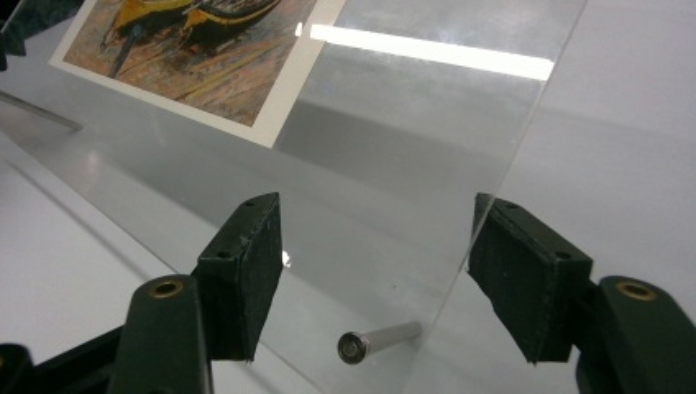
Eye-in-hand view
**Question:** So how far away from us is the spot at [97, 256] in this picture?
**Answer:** 19.8 centimeters from the camera.

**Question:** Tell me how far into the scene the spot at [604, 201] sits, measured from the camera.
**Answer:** The camera is 17.1 centimeters from the spot at [604, 201].

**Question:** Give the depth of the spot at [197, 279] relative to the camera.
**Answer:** The depth is 6.7 centimeters.

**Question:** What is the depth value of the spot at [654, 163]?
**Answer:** Depth: 18.0 centimeters.

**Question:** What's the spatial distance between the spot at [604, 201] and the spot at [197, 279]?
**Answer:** It's about 18.5 centimeters.

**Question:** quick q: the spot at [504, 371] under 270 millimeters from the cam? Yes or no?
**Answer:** yes

